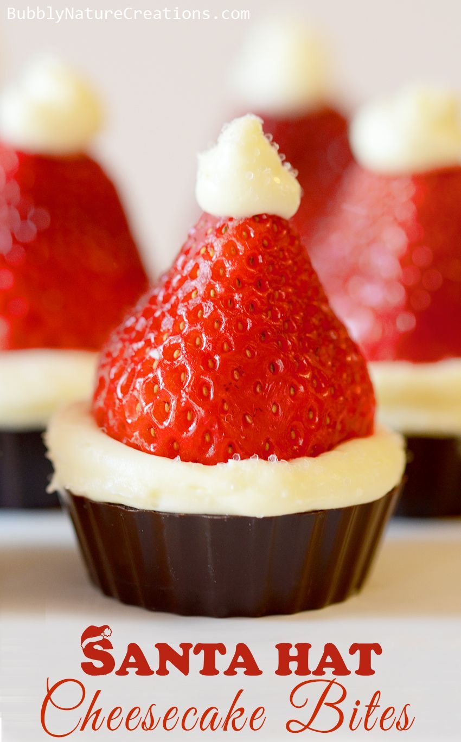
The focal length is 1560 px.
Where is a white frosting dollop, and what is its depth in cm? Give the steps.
Position in the image: (218, 483)
Edge pixels: (55, 465), (396, 483)
Size in the image = sqrt((396 - 55)^2 + (483 - 465)^2) = 341 px
Actual size ≈ 4.1 cm
Distance from the camera = focal length * actual size / size in the image = 1560 * 4.1 / 341 = 18.8 cm
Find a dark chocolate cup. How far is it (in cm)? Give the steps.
Position in the image: (228, 558)
Edge pixels: (82, 552), (373, 555)
Size in the image = sqrt((373 - 82)^2 + (555 - 552)^2) = 291 px
Actual size ≈ 3.6 cm
Distance from the camera = focal length * actual size / size in the image = 1560 * 3.6 / 291 = 19.3 cm
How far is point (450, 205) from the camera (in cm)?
23.7
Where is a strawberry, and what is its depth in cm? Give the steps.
Position in the image: (235, 354)
Edge pixels: (97, 387), (344, 330)
Size in the image = sqrt((344 - 97)^2 + (387 - 330)^2) = 253 px
Actual size ≈ 3.1 cm
Distance from the camera = focal length * actual size / size in the image = 1560 * 3.1 / 253 = 19.1 cm
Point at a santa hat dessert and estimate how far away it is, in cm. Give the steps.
Position in the image: (229, 420)
Edge pixels: (217, 613), (251, 116)
Size in the image = sqrt((251 - 217)^2 + (613 - 116)^2) = 498 px
Actual size ≈ 6.0 cm
Distance from the camera = focal length * actual size / size in the image = 1560 * 6.0 / 498 = 18.8 cm
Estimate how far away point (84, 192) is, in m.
0.242
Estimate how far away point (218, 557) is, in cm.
18.7
